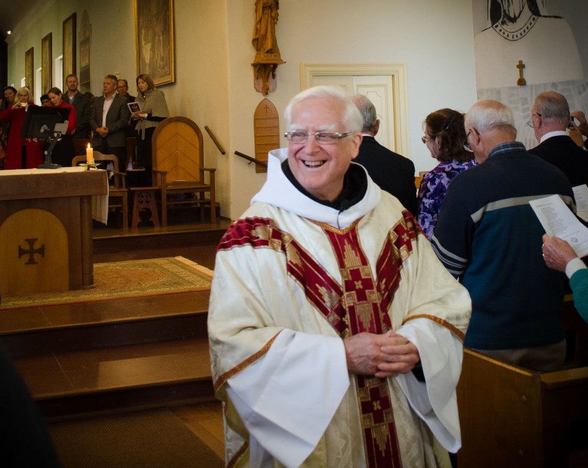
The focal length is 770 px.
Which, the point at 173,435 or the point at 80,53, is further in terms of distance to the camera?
the point at 80,53

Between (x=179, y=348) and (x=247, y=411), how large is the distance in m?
3.15

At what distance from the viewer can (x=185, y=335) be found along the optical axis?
5.21 meters

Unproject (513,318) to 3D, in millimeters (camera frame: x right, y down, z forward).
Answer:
(764, 295, 2708)

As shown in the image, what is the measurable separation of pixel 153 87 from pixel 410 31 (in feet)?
11.6

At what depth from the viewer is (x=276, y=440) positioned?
1903mm

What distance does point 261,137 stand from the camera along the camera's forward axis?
957 cm

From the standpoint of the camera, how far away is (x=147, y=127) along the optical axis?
10540mm

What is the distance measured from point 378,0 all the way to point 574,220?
26.2 ft

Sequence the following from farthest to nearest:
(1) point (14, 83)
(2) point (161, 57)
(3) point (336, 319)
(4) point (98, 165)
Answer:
(1) point (14, 83)
(2) point (161, 57)
(4) point (98, 165)
(3) point (336, 319)

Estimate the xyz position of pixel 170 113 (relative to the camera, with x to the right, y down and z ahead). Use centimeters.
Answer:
(-187, -184, 1177)

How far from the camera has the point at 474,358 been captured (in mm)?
2668

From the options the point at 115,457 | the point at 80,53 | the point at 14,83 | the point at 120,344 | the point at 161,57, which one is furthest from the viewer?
the point at 14,83

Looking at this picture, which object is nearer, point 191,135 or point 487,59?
point 487,59

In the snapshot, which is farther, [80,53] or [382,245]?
[80,53]

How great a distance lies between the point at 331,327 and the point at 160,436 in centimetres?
217

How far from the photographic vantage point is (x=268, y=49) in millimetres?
9269

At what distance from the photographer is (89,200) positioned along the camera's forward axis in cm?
593

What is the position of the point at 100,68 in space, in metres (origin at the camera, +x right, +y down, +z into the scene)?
(-3.83, -3.27, 15.24)

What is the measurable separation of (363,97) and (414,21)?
7044 mm

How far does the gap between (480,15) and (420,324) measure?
13.1ft

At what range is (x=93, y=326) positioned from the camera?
16.2ft

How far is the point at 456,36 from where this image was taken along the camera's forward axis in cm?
1054
